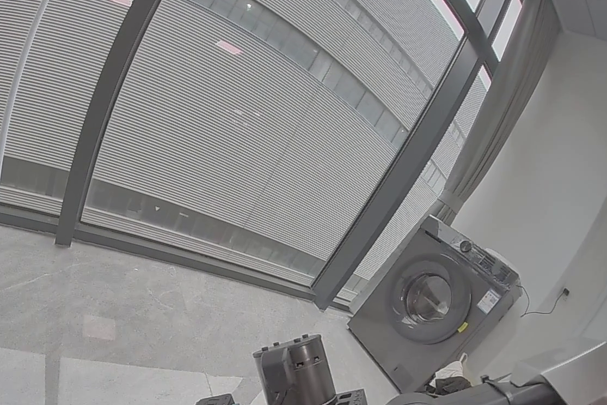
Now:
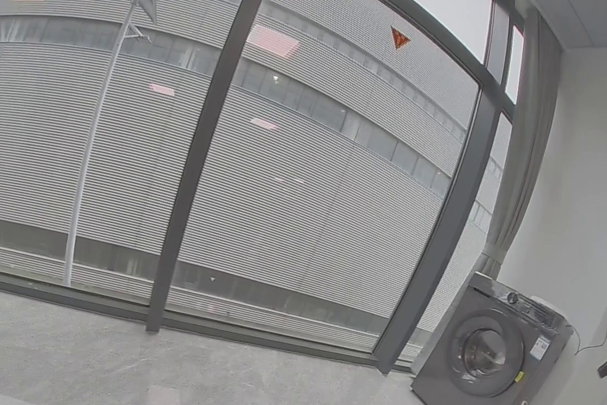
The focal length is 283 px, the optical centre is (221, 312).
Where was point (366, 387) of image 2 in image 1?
[301, 321]
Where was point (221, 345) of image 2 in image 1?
[143, 264]
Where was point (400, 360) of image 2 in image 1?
[339, 298]
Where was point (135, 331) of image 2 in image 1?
[42, 244]
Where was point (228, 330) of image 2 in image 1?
[152, 248]
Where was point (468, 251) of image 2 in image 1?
[423, 195]
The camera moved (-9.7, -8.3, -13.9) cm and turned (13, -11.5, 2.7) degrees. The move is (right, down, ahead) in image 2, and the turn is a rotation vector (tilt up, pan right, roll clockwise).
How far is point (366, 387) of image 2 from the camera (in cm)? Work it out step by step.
Same point in image 1: (301, 321)
Lens distortion: too large to triangulate
Depth ≈ 144.7 cm
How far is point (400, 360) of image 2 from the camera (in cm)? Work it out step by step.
Same point in image 1: (339, 298)
Lens distortion: too large to triangulate
Depth ≈ 174.5 cm
